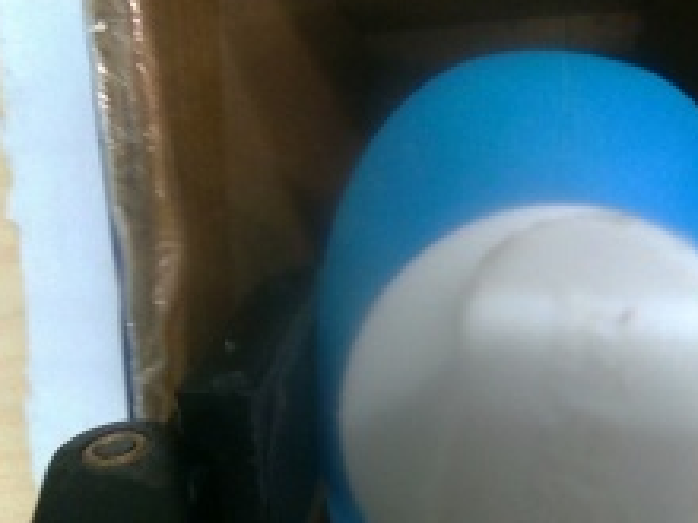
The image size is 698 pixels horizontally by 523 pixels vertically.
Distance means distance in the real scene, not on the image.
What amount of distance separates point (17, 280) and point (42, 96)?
0.240 ft

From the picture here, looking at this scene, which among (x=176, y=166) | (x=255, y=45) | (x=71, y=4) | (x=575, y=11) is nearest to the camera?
(x=176, y=166)

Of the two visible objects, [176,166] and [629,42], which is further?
[629,42]

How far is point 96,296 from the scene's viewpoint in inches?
10.84

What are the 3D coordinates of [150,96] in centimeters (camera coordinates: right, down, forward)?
(-2.3, -1.9, 8.6)

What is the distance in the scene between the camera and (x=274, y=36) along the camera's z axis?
0.439ft

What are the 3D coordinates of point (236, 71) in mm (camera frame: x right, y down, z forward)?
(-17, -30, 113)

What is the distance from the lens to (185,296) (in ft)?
0.273

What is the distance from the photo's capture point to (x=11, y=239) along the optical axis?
290 mm

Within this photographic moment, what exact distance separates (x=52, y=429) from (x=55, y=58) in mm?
141

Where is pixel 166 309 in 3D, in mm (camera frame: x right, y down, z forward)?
(-22, 6, 87)

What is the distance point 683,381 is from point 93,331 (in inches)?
9.92

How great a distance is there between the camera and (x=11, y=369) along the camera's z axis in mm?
298

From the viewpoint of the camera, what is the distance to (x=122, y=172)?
8.5 cm

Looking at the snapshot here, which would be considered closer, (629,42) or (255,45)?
(255,45)

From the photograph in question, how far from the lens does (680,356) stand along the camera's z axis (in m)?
0.060

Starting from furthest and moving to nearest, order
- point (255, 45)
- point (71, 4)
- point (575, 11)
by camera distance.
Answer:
point (71, 4)
point (575, 11)
point (255, 45)

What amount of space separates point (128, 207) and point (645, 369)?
6.1 cm

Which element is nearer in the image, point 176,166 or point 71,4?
point 176,166

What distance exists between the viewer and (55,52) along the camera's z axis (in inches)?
10.54

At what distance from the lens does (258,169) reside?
0.122m

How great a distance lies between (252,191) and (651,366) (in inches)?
2.83
